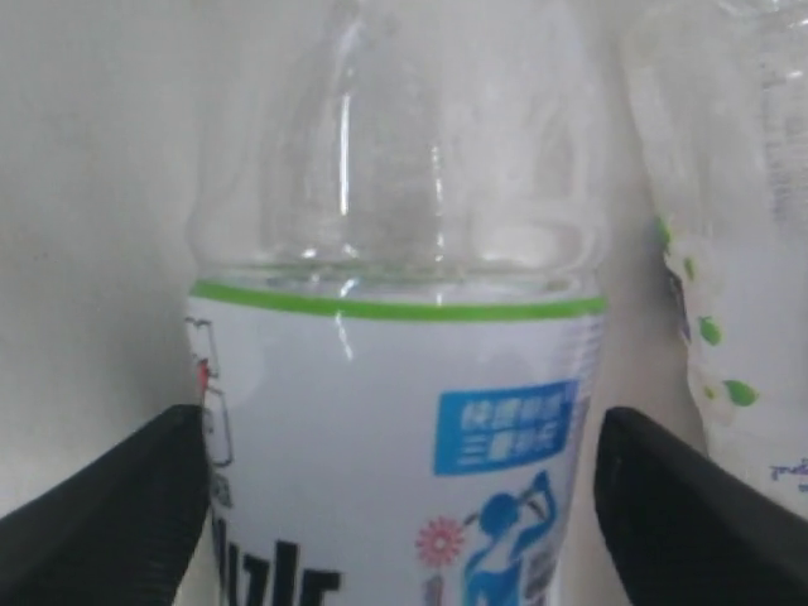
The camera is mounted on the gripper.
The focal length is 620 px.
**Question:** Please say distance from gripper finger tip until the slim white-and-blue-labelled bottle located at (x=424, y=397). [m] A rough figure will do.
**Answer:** approx. 0.04 metres

